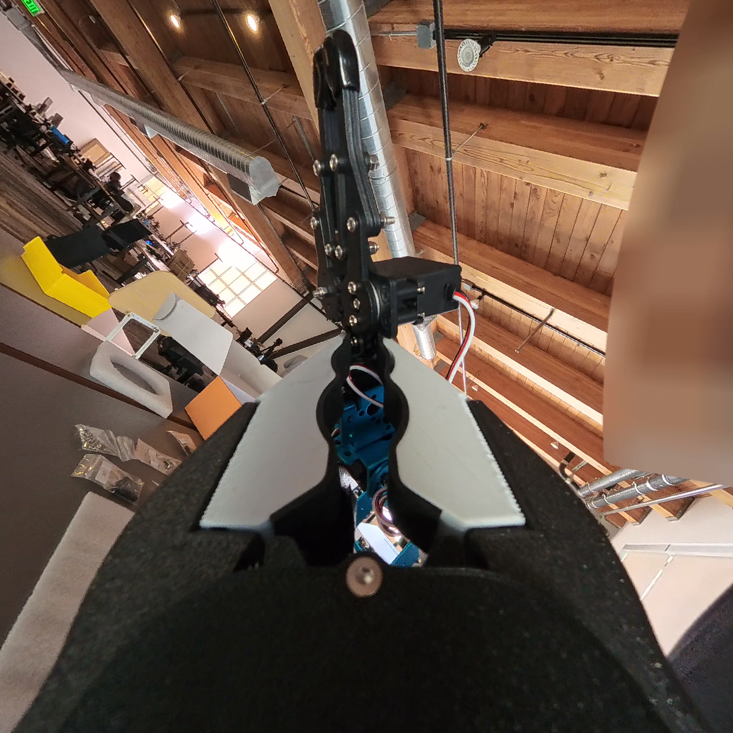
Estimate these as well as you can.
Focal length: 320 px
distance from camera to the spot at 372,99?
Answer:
Approx. 2.18 meters.
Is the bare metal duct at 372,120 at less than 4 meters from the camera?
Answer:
Yes.
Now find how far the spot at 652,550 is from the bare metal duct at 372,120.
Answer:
Approx. 5.28 meters.
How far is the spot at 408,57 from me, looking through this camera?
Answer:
Approx. 2.07 meters.
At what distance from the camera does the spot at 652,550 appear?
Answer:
Approx. 3.72 meters.
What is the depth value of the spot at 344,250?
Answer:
Approx. 0.13 meters.
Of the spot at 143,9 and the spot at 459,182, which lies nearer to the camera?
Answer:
The spot at 459,182.
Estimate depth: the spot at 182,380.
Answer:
Approx. 4.11 meters.
